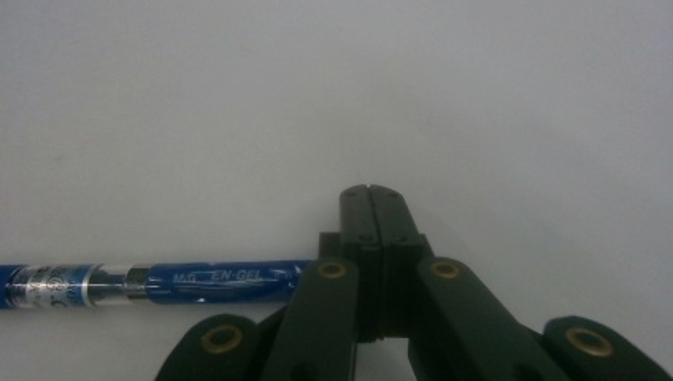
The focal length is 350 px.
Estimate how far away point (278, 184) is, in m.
0.120
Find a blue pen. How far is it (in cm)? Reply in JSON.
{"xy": [53, 286], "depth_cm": 9.8}
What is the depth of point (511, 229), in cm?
11.9
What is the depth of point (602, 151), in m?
0.134
